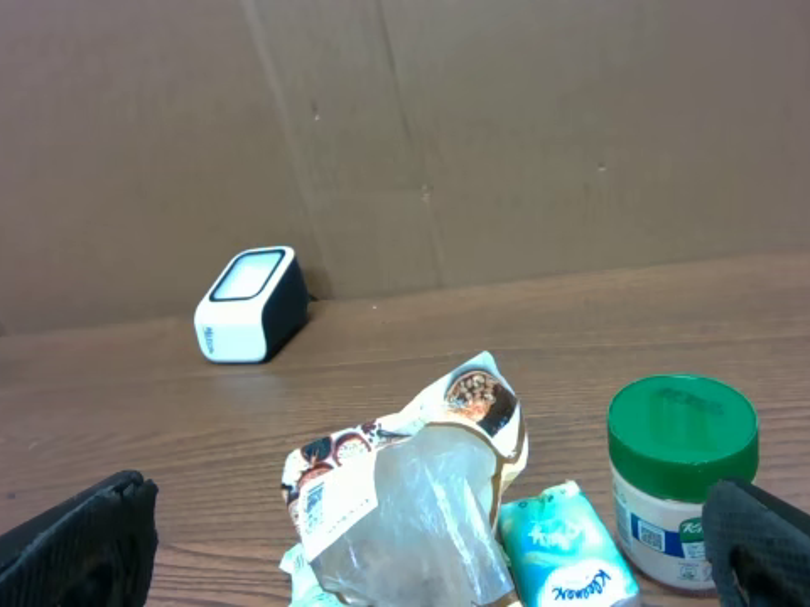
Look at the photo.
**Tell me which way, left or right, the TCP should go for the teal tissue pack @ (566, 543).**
right

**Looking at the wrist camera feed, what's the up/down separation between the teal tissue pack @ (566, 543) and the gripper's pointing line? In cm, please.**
down: 14.6

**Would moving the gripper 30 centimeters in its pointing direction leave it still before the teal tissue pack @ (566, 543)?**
No

